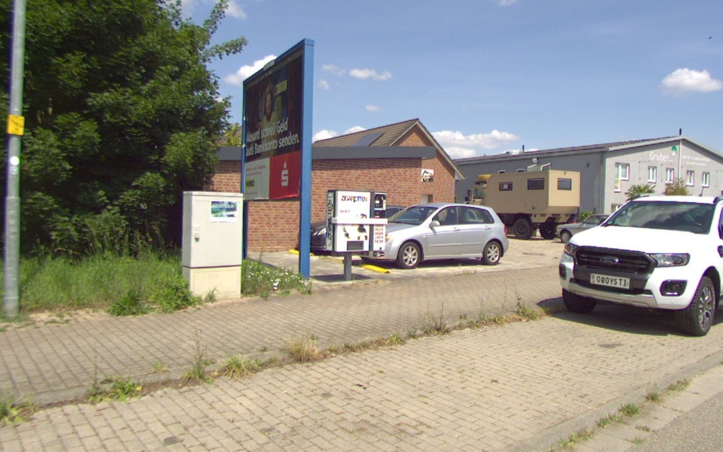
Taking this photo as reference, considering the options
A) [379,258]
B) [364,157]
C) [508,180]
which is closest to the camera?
[379,258]

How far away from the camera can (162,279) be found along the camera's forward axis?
7.32 meters

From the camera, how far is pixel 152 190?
11.6 meters

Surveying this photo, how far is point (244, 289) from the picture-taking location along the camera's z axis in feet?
26.1

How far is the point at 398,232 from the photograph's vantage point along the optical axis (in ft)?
38.7

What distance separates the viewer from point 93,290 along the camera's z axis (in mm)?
7016

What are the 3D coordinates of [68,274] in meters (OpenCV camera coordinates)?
(-3.76, 0.60, 6.91)

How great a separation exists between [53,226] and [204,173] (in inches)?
129

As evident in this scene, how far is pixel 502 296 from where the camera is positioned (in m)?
8.67

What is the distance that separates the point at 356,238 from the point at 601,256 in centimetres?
394

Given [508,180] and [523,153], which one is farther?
[523,153]

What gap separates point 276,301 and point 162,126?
6416 millimetres

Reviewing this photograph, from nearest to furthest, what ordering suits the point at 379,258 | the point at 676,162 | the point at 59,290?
the point at 59,290 → the point at 379,258 → the point at 676,162

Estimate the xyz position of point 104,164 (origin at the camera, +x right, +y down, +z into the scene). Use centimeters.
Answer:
(-602, -139, 1256)

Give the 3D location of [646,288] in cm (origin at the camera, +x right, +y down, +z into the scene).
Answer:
(359, 76, 684)

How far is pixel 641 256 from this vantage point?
710cm

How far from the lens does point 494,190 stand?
28896 mm

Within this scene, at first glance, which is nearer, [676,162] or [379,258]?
[379,258]

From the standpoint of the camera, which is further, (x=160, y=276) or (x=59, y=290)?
(x=160, y=276)

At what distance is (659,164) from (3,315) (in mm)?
47804

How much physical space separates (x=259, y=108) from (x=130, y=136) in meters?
2.75

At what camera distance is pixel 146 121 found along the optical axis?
446 inches

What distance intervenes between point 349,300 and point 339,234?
165cm
